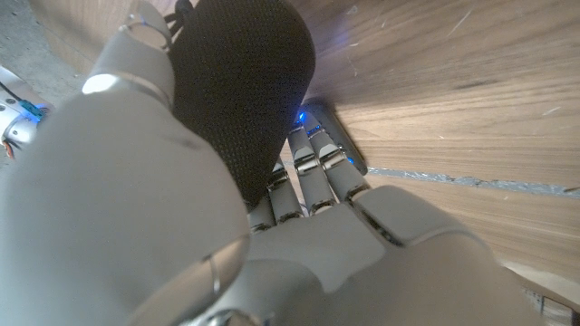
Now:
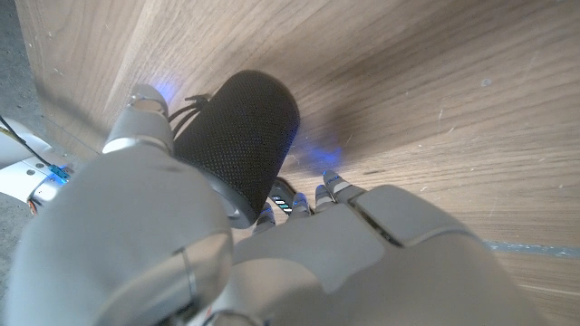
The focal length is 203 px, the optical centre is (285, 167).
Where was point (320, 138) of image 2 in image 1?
[406, 24]
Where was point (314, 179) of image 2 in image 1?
[372, 100]
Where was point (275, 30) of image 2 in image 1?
out of view
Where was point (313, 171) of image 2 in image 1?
[373, 87]
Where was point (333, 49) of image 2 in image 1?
out of view
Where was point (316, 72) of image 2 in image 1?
out of view
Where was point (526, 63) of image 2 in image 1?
out of view
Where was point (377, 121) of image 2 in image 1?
out of view
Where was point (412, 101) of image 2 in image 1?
out of view
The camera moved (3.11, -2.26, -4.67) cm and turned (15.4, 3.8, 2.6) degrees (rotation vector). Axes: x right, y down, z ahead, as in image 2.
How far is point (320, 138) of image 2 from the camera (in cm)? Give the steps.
Match in image 1: (406, 24)
Lens distortion: small, but non-square pixels can throw off triangulation
Estimated depth ≈ 20.1 cm
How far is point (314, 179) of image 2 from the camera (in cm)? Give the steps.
Match in image 1: (372, 100)
Lens distortion: small
Without the rotation = (372, 100) rotated by (-15.4, -3.8, -2.6) degrees = (351, 154)
Disparity in x = 351 - 314 = 37 px
Pixels from centre = 351 - 285 = 66 px
Depth = (focal length * move right - pixels from centre * move ahead) / disparity = (203 * 3.11 - 66 * (-4.67)) / 37 = (631.33 - (-308.22)) / 37 = 939.55 / 37 = 25.4 cm
